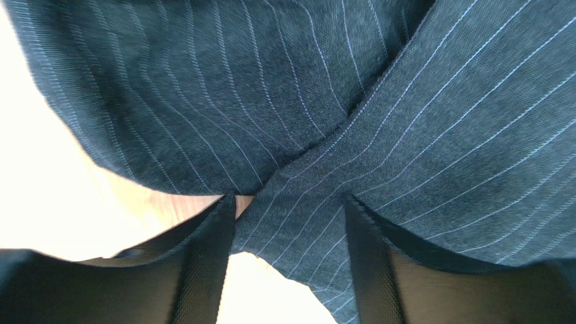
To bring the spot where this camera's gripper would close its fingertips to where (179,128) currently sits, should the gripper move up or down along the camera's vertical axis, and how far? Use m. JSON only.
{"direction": "up", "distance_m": 0.036}

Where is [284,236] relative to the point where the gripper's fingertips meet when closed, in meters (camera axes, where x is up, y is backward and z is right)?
(-0.021, -0.016, -0.004)

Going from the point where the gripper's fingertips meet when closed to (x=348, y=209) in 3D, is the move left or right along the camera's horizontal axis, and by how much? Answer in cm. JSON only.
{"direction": "right", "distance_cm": 2.7}

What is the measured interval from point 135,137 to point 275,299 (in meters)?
0.14

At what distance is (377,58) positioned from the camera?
124 millimetres

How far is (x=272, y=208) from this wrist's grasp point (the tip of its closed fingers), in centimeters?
1.2

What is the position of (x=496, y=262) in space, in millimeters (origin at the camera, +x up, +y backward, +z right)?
(-53, -157, 111)

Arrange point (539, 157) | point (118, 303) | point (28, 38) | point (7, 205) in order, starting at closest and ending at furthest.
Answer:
point (118, 303), point (28, 38), point (539, 157), point (7, 205)

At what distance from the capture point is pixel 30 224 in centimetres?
18.4

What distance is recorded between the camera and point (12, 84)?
140 mm

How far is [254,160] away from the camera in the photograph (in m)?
0.14

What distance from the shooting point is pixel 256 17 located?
113mm

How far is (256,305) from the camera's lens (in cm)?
20.3

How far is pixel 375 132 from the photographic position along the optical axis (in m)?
0.14

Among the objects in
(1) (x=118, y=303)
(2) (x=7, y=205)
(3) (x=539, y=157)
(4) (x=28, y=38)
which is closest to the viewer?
(1) (x=118, y=303)

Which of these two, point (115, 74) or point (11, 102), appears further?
point (11, 102)

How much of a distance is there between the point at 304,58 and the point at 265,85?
0.02 m

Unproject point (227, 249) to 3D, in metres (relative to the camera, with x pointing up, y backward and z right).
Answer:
(-0.036, -0.124, -0.027)

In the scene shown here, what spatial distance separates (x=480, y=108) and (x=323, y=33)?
0.07 m

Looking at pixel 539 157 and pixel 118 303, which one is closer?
pixel 118 303

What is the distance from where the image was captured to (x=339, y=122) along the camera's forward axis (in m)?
0.14

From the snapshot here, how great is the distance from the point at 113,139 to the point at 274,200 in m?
0.08

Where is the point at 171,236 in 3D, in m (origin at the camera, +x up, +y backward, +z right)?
(-0.022, -0.090, -0.037)

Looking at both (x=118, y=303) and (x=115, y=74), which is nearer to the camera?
(x=118, y=303)

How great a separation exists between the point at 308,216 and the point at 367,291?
0.208ft

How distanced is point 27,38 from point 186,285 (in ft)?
0.34

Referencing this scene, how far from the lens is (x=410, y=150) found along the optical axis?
0.452 feet
